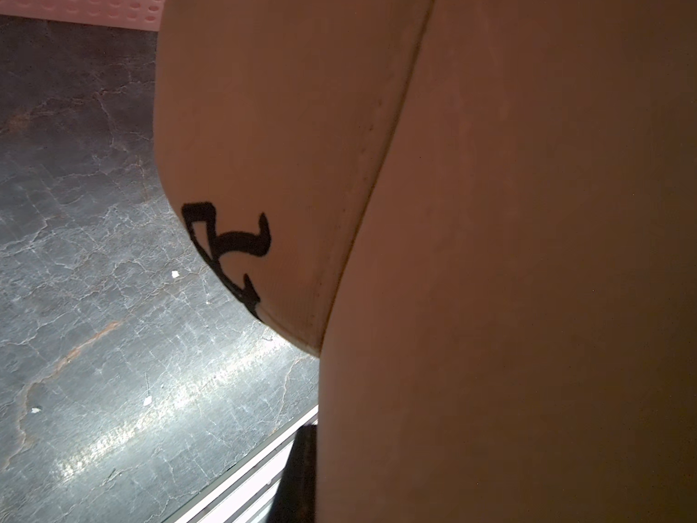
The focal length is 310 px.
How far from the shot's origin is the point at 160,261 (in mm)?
291

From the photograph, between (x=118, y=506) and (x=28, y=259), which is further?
(x=118, y=506)

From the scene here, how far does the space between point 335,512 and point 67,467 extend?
318 mm

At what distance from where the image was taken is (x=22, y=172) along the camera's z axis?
0.225 metres

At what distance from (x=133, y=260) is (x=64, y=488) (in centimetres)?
18.6

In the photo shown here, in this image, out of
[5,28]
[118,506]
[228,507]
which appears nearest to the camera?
[5,28]

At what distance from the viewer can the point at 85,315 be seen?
251 mm

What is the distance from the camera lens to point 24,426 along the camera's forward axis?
0.223 m

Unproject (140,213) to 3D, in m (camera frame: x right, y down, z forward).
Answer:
(-0.199, -0.042, 0.280)

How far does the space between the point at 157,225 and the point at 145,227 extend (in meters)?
0.011

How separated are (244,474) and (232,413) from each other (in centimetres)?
7.2

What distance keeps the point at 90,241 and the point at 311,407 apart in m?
0.309

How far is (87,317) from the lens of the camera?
0.252 meters

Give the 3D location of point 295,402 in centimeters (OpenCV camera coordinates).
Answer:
(-7.0, 17.1, 39.7)

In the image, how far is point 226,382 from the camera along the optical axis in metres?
0.335

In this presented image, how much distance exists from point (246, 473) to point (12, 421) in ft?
0.738

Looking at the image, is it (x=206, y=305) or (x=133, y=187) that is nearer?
(x=133, y=187)

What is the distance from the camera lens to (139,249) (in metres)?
0.280

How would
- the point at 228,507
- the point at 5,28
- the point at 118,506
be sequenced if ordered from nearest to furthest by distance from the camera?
the point at 5,28
the point at 118,506
the point at 228,507

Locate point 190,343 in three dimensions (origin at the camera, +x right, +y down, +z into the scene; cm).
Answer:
(-16.5, 8.1, 31.0)

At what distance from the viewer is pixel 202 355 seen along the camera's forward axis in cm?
31.8

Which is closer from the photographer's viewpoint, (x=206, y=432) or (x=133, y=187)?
(x=133, y=187)

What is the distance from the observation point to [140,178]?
281 mm
